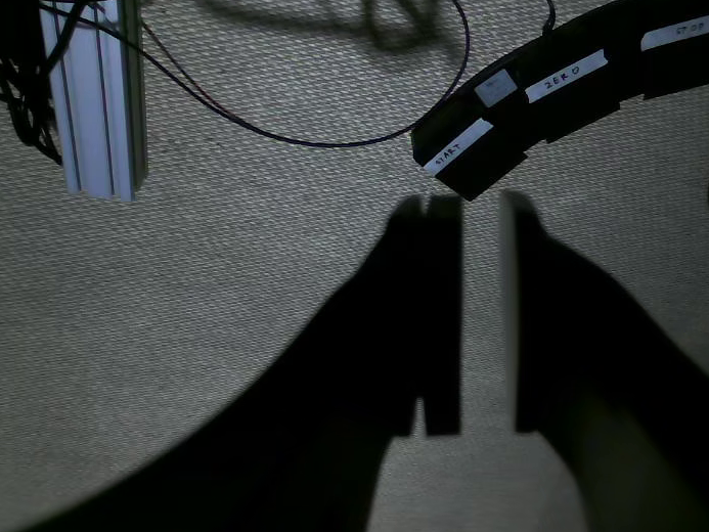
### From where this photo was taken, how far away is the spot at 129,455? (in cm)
121.9cm

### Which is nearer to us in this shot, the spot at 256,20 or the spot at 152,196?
The spot at 256,20

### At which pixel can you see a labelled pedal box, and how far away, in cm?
576,80, 64.1cm

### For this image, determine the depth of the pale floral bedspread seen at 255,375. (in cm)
Pale floral bedspread not visible

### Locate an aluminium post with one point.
90,80

